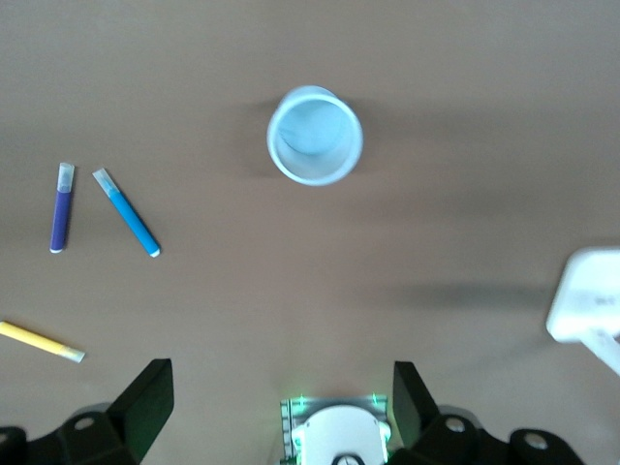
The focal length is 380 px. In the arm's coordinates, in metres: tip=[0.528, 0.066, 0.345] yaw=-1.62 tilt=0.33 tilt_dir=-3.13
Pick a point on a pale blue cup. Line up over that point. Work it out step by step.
Pale blue cup: at (315, 138)
Where the gripper would land: (294, 163)
Gap right in the image ≈ 0.026 m
Gap up in the image ≈ 0.033 m
Image right, in the arm's axes = (cos(yaw), sin(yaw)) = (cos(-1.62), sin(-1.62)) = (-0.049, -0.999)
Image up, in the arm's axes = (-sin(yaw), cos(yaw)) = (0.999, -0.049)
Move = gap right * image right + gap up * image up = 0.026 * (-0.049, -0.999) + 0.033 * (0.999, -0.049) = (0.032, -0.028) m
Target = tip + move = (0.528, 0.066) + (0.032, -0.028) = (0.560, 0.038) m
Length of the move = sqrt(0.032^2 + (-0.028)^2) = 0.043 m
Lined up to begin with (within 0.02 m)? 0.043 >= 0.02, so no
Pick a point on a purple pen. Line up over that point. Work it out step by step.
Purple pen: at (65, 171)
Where the gripper would land: (294, 163)
Gap right in the image ≈ -0.285 m
Gap up in the image ≈ -0.003 m
Image right, in the arm's axes = (cos(yaw), sin(yaw)) = (cos(-1.62), sin(-1.62)) = (-0.049, -0.999)
Image up, in the arm's axes = (-sin(yaw), cos(yaw)) = (0.999, -0.049)
Move = gap right * image right + gap up * image up = -0.285 * (-0.049, -0.999) + (-0.003) * (0.999, -0.049) = (0.011, 0.285) m
Target = tip + move = (0.528, 0.066) + (0.011, 0.285) = (0.539, 0.351) m
Length of the move = sqrt(0.011^2 + 0.285^2) = 0.285 m
Lined up to begin with (within 0.02 m)? 0.285 >= 0.02, so no
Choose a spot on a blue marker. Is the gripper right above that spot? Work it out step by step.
Blue marker: at (102, 176)
Where the gripper would land: (294, 163)
Gap right in the image ≈ -0.243 m
Gap up in the image ≈ -0.011 m
Image right, in the arm's axes = (cos(yaw), sin(yaw)) = (cos(-1.62), sin(-1.62)) = (-0.049, -0.999)
Image up, in the arm's axes = (-sin(yaw), cos(yaw)) = (0.999, -0.049)
Move = gap right * image right + gap up * image up = -0.243 * (-0.049, -0.999) + (-0.011) * (0.999, -0.049) = (0.001, 0.243) m
Target = tip + move = (0.528, 0.066) + (0.001, 0.243) = (0.529, 0.309) m
Length of the move = sqrt(0.001^2 + 0.243^2) = 0.243 m
Lined up (within 0.02 m)? 0.243 >= 0.02, so no
